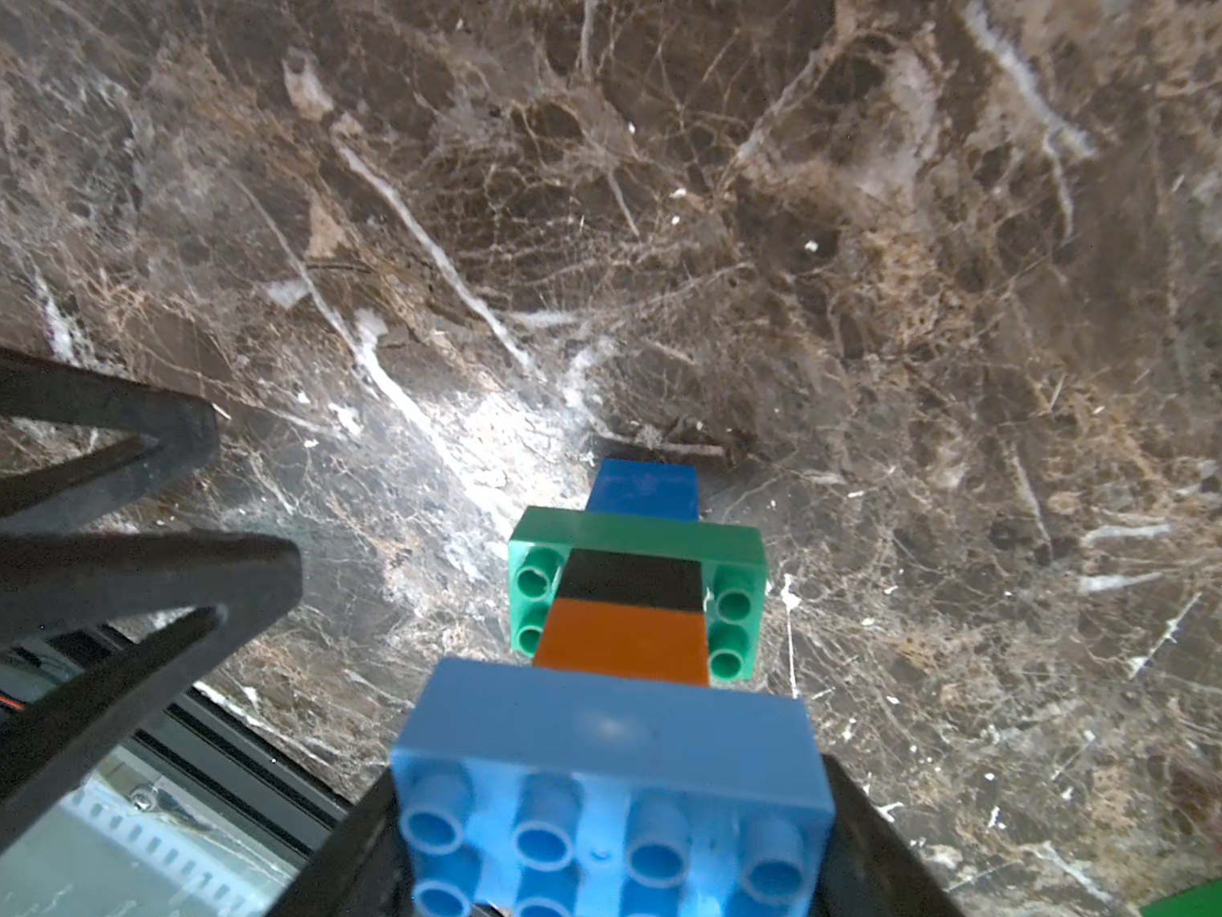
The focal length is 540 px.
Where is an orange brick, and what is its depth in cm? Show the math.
Location: (603, 638)
Edges: (543, 631), (707, 650)
Apparent span = √((707 − 543)² + (650 − 631)²) = 165 px
Real span ≈ 3.1 cm
Depth = focal length × real span / apparent span = 540 × 3.1 / 165 = 10.1 cm
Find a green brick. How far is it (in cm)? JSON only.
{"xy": [726, 548], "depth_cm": 13.2}
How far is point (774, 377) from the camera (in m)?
0.168
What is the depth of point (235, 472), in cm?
20.6
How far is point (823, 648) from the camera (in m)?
0.200
